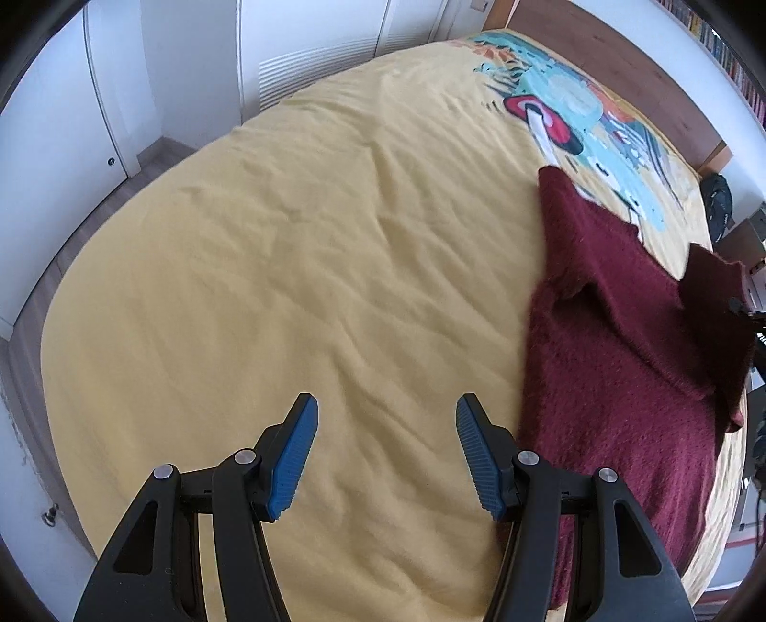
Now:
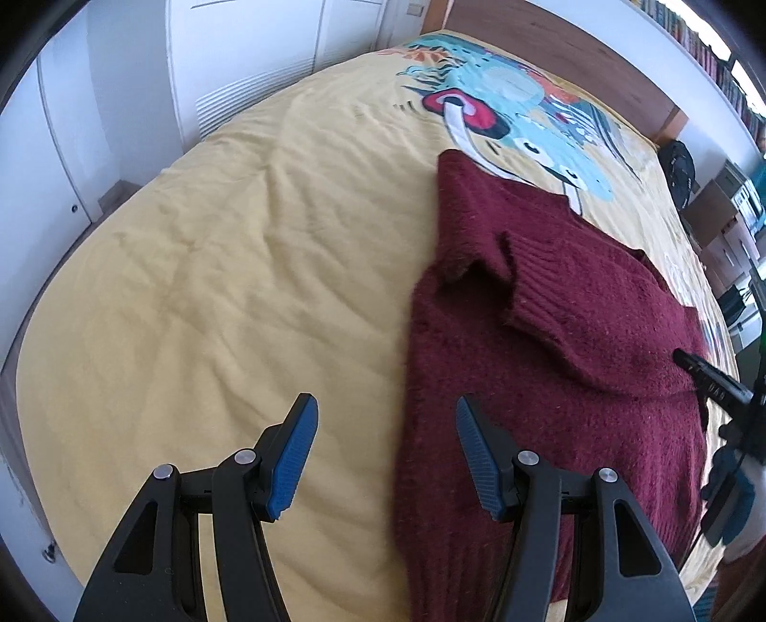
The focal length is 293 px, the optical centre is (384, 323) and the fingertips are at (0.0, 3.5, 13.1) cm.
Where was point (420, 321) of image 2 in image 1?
[542, 332]
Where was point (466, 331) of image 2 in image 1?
[574, 346]
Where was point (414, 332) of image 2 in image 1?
[536, 342]
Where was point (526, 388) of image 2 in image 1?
[607, 401]
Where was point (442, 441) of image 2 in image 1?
[552, 444]
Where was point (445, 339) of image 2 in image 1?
[558, 351]
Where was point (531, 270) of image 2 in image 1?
[624, 298]
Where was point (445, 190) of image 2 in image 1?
[554, 207]
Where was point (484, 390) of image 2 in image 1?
[580, 400]
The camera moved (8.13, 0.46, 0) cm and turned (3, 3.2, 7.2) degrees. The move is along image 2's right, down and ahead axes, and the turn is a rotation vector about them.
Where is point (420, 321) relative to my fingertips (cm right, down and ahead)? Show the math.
Match in image 1: (542, 332)
Lens distortion: too large to triangulate
Estimated depth ≈ 20.2 cm
Right of the camera = (x - centre x) * depth / focal length = (420 - 384) * 20.2 / 293 = 2.5 cm
Down from the camera = (y - centre y) * depth / focal length = (321 - 323) * 20.2 / 293 = -0.1 cm
Offset = (right, down, depth) - fingertips = (2.5, -0.1, 20.2) - (0.0, 3.5, 13.1) = (2.5, -3.6, 7.1) cm
Would closing now pinch that exact spot? no
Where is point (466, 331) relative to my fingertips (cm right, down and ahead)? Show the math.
Match in image 1: (574, 346)
Lens distortion: too large to triangulate
Estimated depth ≈ 20.6 cm
Right of the camera = (x - centre x) * depth / focal length = (466 - 384) * 20.6 / 293 = 5.8 cm
Down from the camera = (y - centre y) * depth / focal length = (331 - 323) * 20.6 / 293 = 0.6 cm
Offset = (right, down, depth) - fingertips = (5.8, 0.6, 20.6) - (0.0, 3.5, 13.1) = (5.8, -2.9, 7.5) cm
Would closing now pinch that exact spot? no
